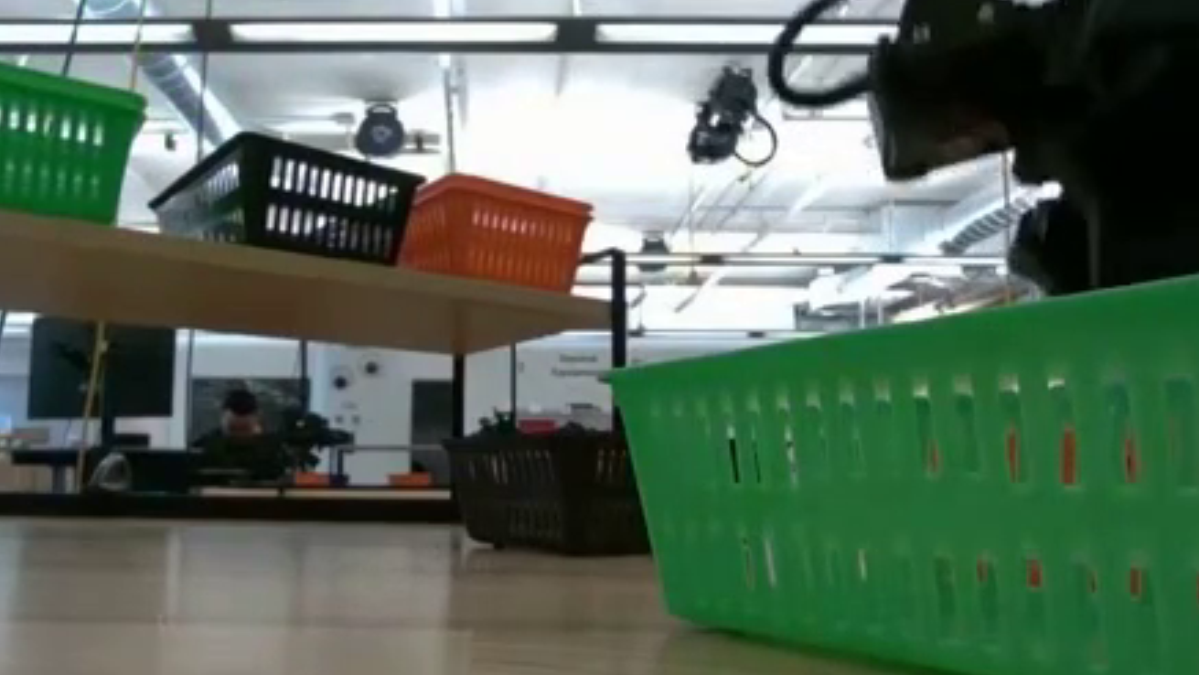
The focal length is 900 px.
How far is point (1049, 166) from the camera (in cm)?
25.9
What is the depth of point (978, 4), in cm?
27.3
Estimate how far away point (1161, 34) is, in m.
0.205
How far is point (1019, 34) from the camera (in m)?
0.274
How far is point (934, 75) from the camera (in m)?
0.281
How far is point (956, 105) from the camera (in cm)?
28.7
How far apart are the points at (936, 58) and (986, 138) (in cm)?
5.2
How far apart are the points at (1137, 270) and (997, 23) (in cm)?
8.5
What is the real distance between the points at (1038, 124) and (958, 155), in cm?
2.7
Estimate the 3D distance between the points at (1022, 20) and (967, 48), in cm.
2.2
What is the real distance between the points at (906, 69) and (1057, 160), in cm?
5.7
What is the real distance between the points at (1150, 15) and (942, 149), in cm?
10.9
